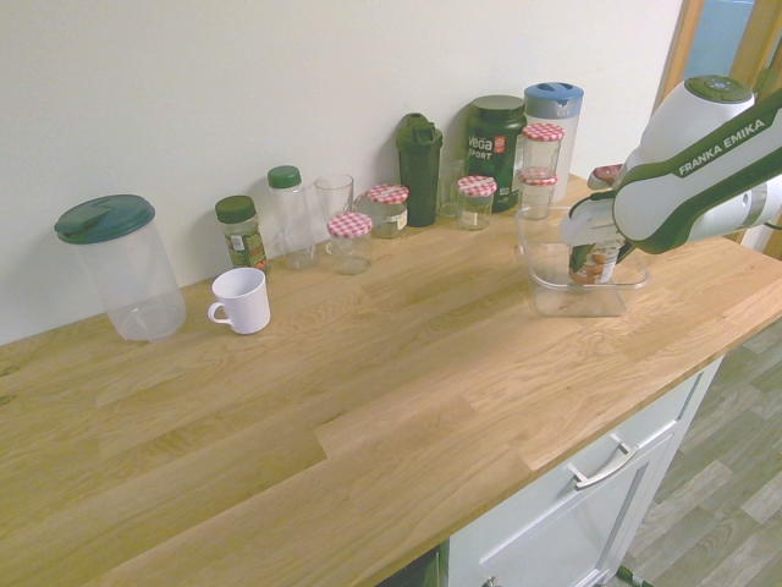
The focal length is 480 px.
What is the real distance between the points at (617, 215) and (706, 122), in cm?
13.2
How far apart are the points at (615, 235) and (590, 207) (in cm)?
8.7
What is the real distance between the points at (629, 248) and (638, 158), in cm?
20.4
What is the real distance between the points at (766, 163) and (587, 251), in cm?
35.7
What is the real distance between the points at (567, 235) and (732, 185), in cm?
27.5
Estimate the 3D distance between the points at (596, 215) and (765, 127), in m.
0.270
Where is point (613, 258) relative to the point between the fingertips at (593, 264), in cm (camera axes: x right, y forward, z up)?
3.2, -0.7, 1.0
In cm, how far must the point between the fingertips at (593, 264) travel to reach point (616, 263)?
3.6
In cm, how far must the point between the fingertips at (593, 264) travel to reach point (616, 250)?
4.3
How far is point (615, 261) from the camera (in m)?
0.808
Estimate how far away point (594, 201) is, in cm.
64.8
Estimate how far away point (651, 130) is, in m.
0.575
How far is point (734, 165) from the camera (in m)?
0.418
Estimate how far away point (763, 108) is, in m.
0.390
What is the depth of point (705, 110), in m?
0.513
